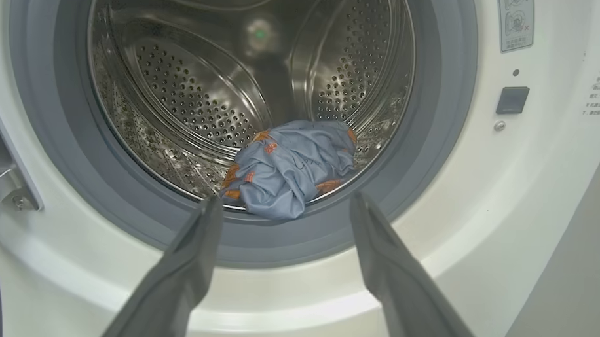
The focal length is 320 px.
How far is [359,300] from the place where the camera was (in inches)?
13.81

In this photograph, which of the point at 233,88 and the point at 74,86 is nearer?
the point at 74,86

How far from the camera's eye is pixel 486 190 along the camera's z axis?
0.29m

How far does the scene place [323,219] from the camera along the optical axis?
1.106 feet

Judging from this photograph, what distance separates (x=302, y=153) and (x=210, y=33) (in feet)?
0.91

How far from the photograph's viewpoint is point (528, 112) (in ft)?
0.83

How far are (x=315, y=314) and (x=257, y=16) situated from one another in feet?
1.44

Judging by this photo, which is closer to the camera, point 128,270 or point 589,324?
point 128,270

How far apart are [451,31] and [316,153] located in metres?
0.20

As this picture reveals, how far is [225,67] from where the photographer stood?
0.54m

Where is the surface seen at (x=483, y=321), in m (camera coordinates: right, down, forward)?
(0.213, 0.178, 0.378)

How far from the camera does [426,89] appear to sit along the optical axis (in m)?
0.26

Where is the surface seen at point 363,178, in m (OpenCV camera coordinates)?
(0.067, 0.011, 0.335)

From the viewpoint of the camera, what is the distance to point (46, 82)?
0.20 meters

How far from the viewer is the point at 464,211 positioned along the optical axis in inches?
11.96

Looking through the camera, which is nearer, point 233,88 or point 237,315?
point 237,315

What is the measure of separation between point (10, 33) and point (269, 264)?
0.898ft
